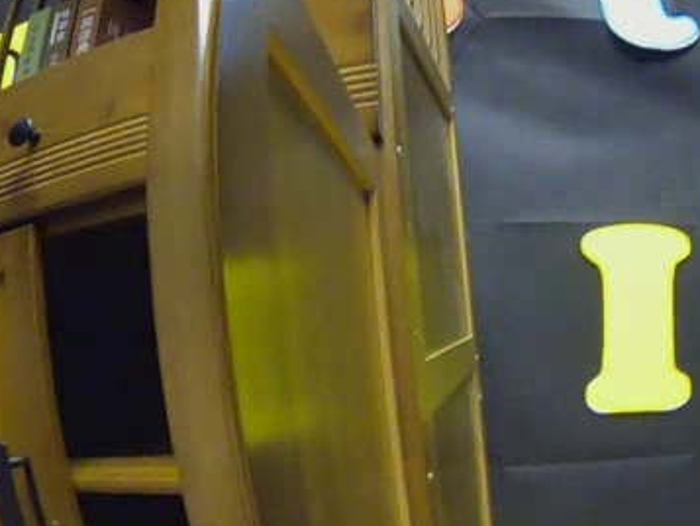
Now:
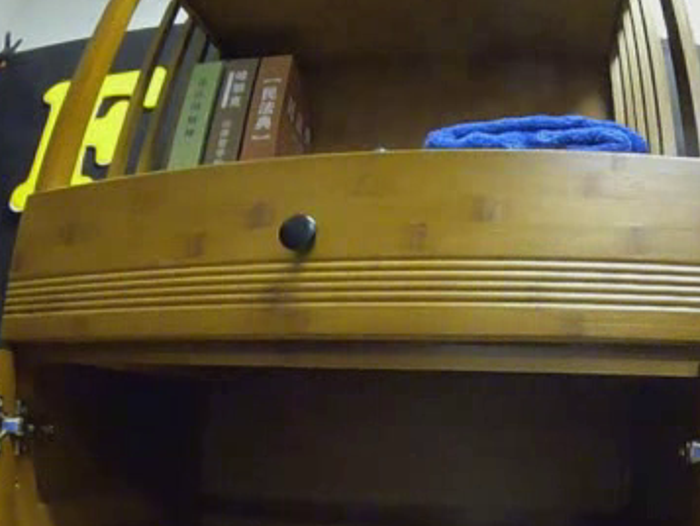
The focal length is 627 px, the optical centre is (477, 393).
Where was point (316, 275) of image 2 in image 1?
[43, 161]
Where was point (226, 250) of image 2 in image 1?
out of view
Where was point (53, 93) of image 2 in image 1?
out of view
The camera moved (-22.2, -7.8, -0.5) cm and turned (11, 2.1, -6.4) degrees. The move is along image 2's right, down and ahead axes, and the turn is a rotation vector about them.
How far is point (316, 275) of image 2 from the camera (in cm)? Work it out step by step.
Same point in image 1: (43, 161)
Lens distortion: too large to triangulate
Estimated depth ≈ 39.7 cm
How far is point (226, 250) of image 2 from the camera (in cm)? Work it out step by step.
Same point in image 1: out of view, so can't triangulate
Estimated depth ≈ 40.1 cm
